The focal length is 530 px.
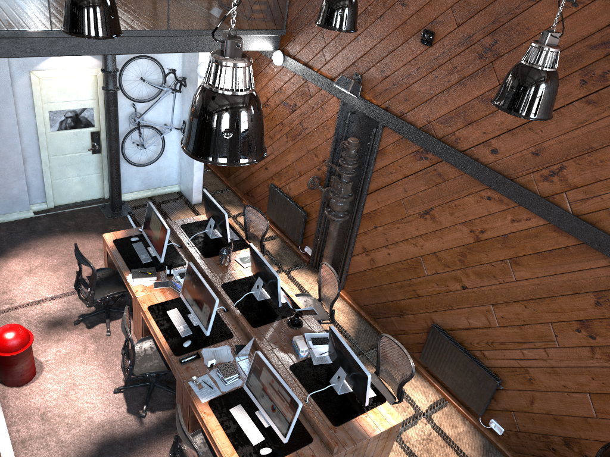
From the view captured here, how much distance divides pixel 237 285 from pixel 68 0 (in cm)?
368

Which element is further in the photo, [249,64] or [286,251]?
[286,251]

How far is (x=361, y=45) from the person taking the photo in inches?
255

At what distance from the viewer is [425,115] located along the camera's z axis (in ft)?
19.3

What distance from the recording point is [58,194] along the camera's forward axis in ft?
28.1

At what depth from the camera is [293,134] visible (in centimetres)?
804

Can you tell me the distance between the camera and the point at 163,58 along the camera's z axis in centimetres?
823

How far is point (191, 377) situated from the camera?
5.26 m

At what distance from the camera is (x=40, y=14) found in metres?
5.75

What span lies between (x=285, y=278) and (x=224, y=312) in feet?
6.59

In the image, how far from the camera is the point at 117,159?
826 cm

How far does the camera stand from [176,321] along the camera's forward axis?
584 centimetres

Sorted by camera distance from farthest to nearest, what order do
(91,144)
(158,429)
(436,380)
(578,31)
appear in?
(91,144)
(436,380)
(158,429)
(578,31)

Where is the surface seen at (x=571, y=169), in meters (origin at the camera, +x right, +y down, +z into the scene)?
(2.37, -0.53, 4.69)

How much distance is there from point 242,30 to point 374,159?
2.59 m

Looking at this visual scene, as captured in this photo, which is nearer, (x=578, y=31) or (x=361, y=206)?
(x=578, y=31)

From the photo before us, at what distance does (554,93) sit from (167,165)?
6962 millimetres

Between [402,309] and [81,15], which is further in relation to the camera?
[402,309]

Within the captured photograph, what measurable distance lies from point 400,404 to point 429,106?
350cm

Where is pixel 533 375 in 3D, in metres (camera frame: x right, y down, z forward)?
(2.36, 1.52, 5.47)

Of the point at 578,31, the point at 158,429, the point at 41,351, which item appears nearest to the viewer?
the point at 578,31

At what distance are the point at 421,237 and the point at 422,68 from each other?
1.94m

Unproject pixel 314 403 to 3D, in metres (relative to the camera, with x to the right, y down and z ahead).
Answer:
(0.09, 1.74, 5.23)
